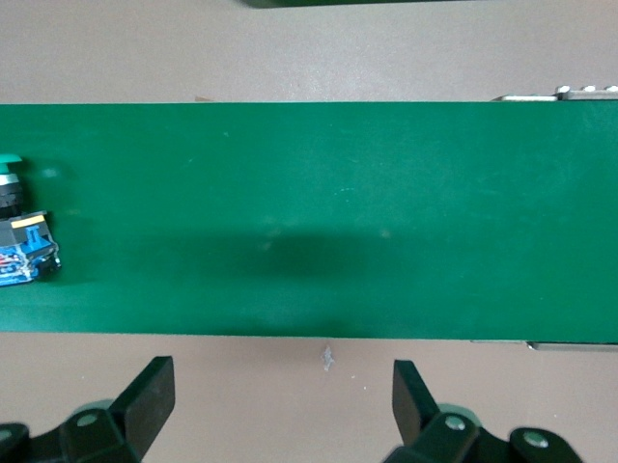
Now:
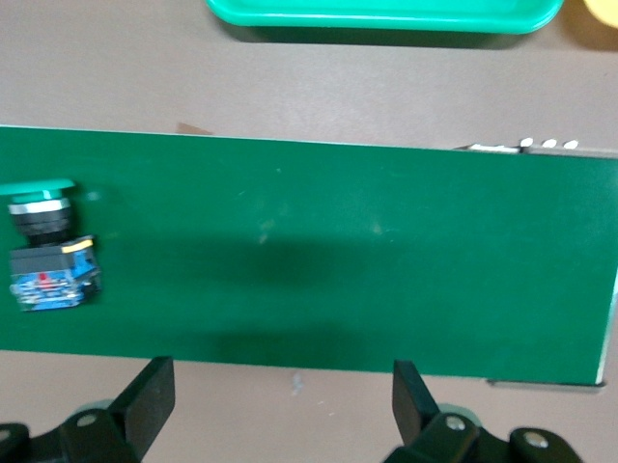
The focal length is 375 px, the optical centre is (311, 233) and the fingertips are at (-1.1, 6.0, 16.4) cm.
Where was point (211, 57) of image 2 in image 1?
[225, 26]
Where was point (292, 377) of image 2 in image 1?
[322, 352]
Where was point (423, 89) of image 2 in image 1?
[447, 46]
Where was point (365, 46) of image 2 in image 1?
[385, 4]
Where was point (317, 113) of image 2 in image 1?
[337, 78]
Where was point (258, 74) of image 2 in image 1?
[274, 41]
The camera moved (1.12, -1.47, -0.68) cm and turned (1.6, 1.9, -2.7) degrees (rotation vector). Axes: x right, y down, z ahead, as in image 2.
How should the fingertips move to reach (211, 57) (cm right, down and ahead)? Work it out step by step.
Match in image 1: (225, 26)
Lens distortion: small
Without the rotation = (225, 26) rotated by (-1.6, -1.9, 2.7) degrees = (223, 34)
Disparity in y = 34 - 57 = -23 px
Pixels from centre = 34 - 233 = -199 px
Depth = (focal length * move down - pixels from centre * move ahead) / disparity = (375 * (-1.47) - (-199) * (-0.68)) / (-23) = (-551.25 - 135.32) / (-23) = -686.57 / (-23) = 29.9 cm
Right of the camera = (x - centre x) * depth / focal length = (211 - 311) * 29.9 / 375 = -8.0 cm
Down from the camera = (y - centre y) * depth / focal length = (57 - 233) * 29.9 / 375 = -14.0 cm
From the fingertips = (right, down, depth) - fingertips = (-8.0, -14.0, 29.9) - (-1.1, 6.0, 16.4) = (-6.9, -20.0, 13.5) cm
Would closing now pinch that exact spot? no
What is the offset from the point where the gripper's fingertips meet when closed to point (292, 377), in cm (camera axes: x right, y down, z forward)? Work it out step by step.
Match in image 1: (322, 352)
Lens distortion: small, but there's too little parallax to triangulate reliably
Depth by eye ~ 32.7 cm
Right of the camera = (x - centre x) * depth / focal length = (292 - 311) * 32.7 / 375 = -1.7 cm
Down from the camera = (y - centre y) * depth / focal length = (377 - 233) * 32.7 / 375 = 12.6 cm
From the fingertips = (right, down, depth) - fingertips = (-1.7, 12.6, 32.7) - (-1.1, 6.0, 16.4) = (-0.6, 6.6, 16.3) cm
Would closing now pinch that exact spot? no
